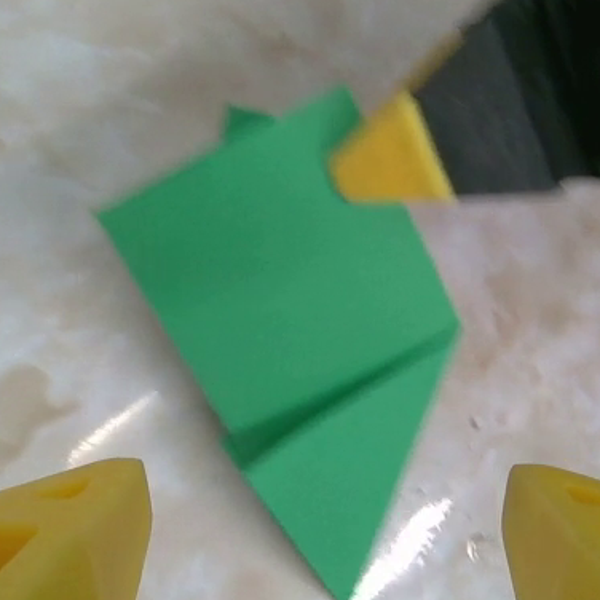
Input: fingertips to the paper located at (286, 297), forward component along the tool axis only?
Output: It's 0.117 m.
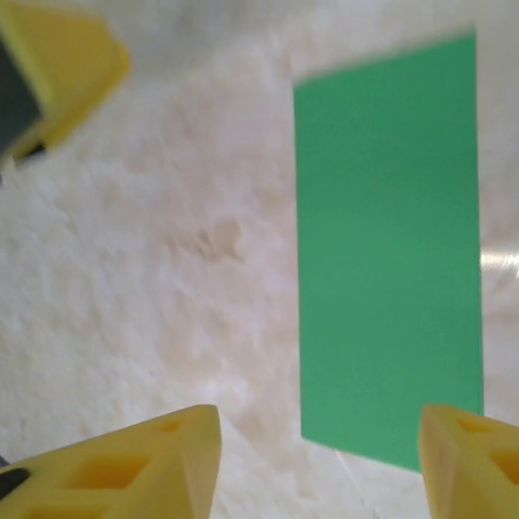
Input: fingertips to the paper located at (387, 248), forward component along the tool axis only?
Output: It's 0.115 m.
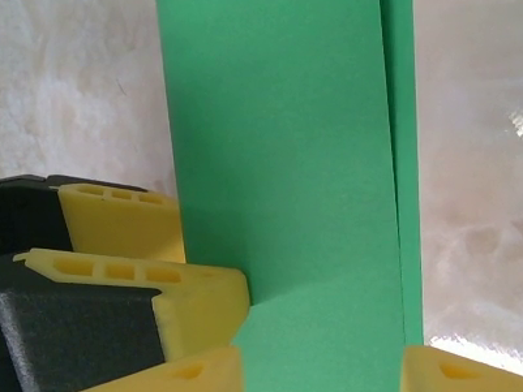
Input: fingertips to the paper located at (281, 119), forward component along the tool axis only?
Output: It's 0.074 m.
